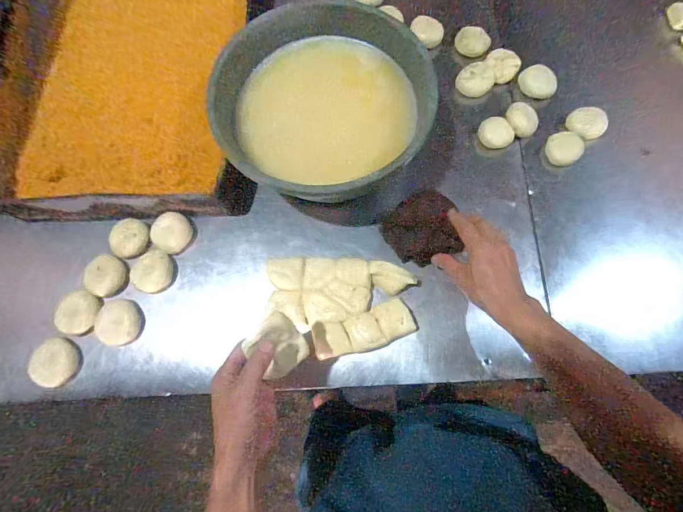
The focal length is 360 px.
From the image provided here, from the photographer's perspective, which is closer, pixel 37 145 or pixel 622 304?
pixel 622 304

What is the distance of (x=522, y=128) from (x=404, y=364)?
403 mm

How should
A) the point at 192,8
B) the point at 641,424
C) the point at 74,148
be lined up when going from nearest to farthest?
1. the point at 641,424
2. the point at 74,148
3. the point at 192,8

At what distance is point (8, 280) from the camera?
65.0cm

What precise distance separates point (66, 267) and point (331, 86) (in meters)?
0.602

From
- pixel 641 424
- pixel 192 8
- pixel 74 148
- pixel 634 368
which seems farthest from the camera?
pixel 192 8

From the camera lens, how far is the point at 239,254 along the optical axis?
546 millimetres

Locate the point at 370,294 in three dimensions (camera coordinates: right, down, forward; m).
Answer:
(0.043, 0.055, 0.509)

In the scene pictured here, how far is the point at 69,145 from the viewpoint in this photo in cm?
58.7

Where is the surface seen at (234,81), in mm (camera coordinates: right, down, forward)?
(-144, -239, 509)

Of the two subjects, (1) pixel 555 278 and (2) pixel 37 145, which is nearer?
(1) pixel 555 278

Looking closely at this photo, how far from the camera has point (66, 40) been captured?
646 millimetres

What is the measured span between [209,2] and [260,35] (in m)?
0.222

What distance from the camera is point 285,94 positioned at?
539mm

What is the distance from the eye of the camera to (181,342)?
52.4 centimetres

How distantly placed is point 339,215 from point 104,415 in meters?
0.415

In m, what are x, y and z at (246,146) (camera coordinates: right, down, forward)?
(-0.129, -0.150, 0.507)

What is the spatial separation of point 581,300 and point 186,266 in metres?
0.576

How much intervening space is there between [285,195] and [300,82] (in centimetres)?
17.3

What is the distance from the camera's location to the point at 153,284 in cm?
53.4

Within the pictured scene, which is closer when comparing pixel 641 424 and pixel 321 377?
pixel 641 424

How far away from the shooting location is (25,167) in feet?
1.899

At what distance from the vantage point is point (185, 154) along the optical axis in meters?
0.567
